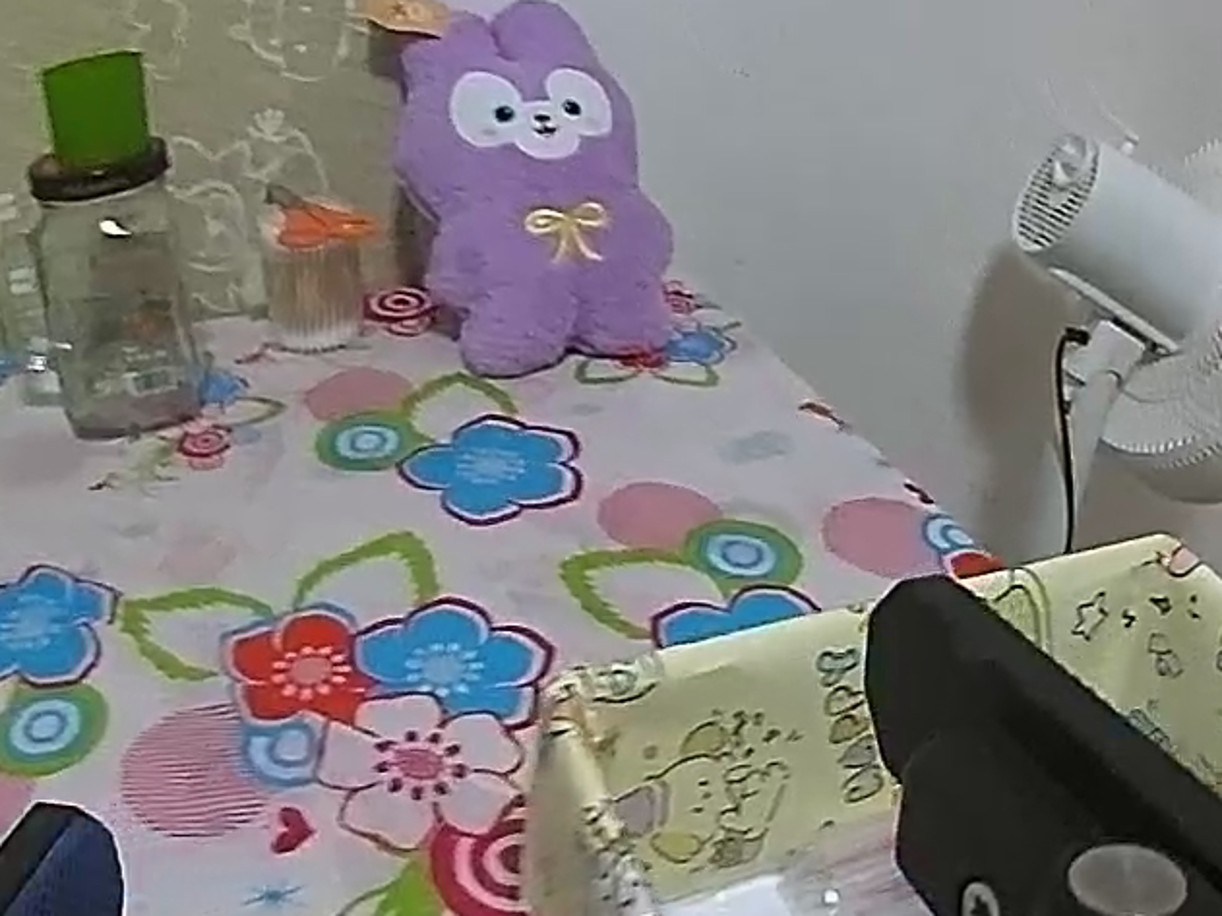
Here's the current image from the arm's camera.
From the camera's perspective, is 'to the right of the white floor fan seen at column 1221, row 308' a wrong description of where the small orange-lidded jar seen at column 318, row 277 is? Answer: yes
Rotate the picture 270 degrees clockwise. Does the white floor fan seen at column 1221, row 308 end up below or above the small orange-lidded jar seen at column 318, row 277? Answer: above
